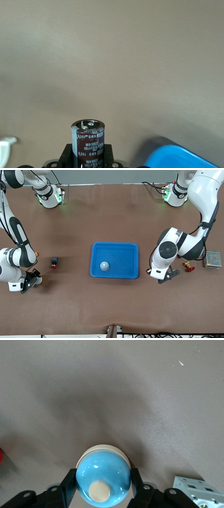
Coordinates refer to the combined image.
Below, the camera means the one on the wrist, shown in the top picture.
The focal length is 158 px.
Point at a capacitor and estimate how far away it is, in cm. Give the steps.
Location: (87, 146)
Edge pixels: (72, 149), (103, 149)
Apparent size = 103 − 72 = 31 px
Actual size ≈ 2.9 cm
Distance from the camera = focal length × actual size ÷ apparent size = 158 × 2.9 ÷ 31 = 14.8 cm
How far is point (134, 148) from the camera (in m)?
0.290
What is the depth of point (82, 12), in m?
0.275
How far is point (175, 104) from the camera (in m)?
0.272
